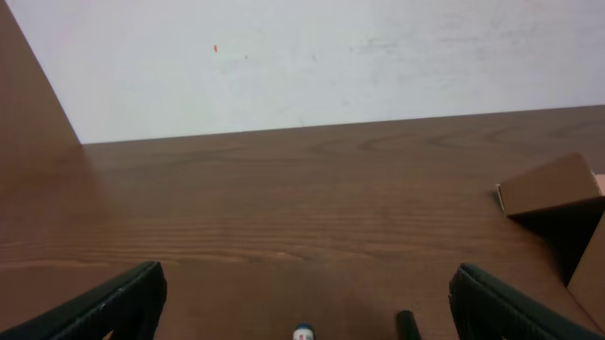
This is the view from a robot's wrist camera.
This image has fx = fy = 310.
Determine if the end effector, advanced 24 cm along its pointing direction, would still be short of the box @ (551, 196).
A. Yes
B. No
B
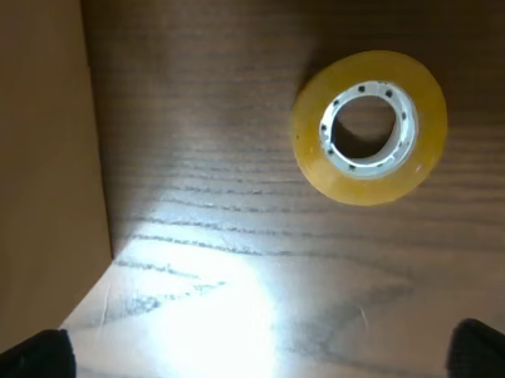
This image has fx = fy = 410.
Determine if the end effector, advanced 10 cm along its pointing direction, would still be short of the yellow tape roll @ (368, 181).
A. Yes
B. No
B
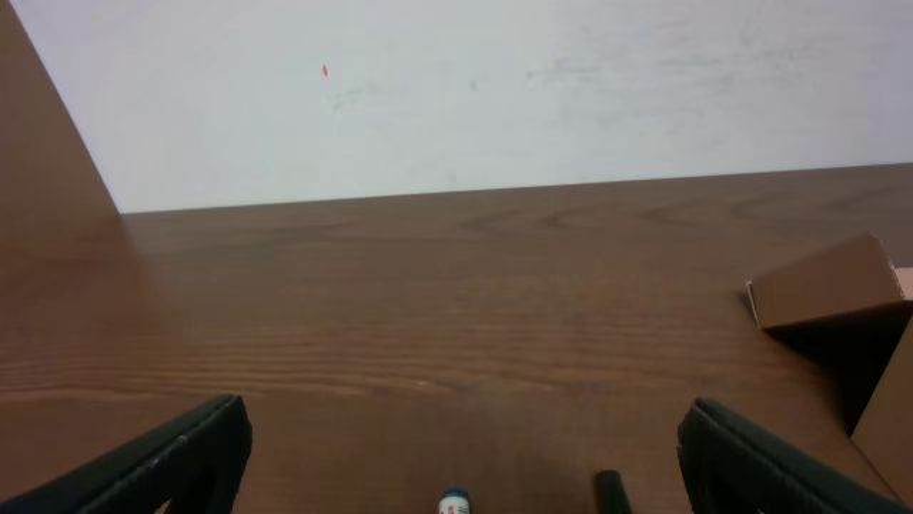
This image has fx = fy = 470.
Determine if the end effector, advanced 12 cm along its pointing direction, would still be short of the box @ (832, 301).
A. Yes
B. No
A
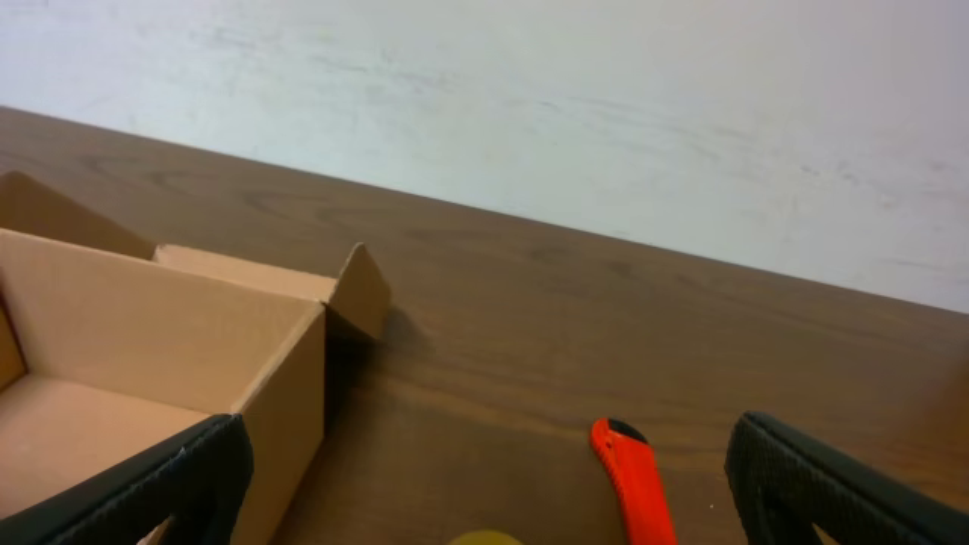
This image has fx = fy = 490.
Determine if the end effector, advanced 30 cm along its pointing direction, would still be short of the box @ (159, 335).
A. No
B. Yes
A
